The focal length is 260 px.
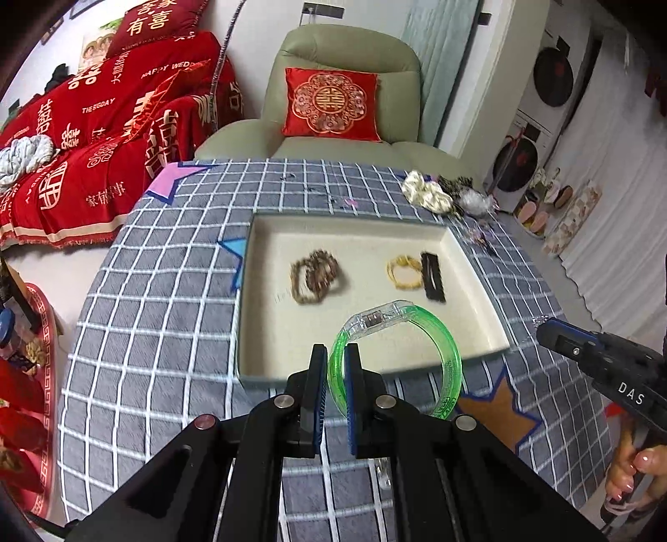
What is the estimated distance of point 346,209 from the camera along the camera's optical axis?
400mm

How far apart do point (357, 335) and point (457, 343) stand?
0.189 metres

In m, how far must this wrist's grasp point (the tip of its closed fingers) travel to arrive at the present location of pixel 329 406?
0.105

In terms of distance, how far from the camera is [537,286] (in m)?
0.380

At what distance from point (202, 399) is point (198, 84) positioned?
1.187 meters

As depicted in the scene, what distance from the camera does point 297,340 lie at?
241mm

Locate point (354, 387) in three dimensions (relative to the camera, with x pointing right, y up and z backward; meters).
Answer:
(0.007, -0.037, -0.088)

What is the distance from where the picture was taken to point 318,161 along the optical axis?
1.655 ft

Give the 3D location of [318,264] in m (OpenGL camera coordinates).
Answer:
(-0.020, 0.024, -0.290)

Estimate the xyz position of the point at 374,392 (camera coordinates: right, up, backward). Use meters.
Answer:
(0.014, -0.039, -0.088)

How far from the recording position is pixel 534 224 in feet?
5.679

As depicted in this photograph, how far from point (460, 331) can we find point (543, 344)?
0.138 m

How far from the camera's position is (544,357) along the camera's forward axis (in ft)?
0.911

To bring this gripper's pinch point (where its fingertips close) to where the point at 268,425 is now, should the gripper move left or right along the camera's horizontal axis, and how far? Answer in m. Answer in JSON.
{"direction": "left", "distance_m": 0.020}

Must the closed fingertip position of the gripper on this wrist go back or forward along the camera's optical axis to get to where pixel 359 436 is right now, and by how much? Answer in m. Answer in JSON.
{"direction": "back", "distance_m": 0.062}

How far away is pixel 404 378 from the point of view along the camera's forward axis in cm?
23.3

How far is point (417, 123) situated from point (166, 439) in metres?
1.455

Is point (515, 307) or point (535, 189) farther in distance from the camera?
point (535, 189)

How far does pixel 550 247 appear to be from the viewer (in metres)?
1.639

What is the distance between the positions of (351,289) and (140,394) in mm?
252

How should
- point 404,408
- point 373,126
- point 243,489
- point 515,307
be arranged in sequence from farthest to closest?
point 373,126 → point 515,307 → point 404,408 → point 243,489

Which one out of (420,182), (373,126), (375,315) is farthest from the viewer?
(373,126)

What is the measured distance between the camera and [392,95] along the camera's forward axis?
968mm

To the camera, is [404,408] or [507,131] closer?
[404,408]

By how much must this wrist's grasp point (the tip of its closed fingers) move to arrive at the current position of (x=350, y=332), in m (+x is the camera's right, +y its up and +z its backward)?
(0.008, 0.009, -0.006)

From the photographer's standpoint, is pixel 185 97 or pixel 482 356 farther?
pixel 185 97

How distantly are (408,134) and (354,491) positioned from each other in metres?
1.354
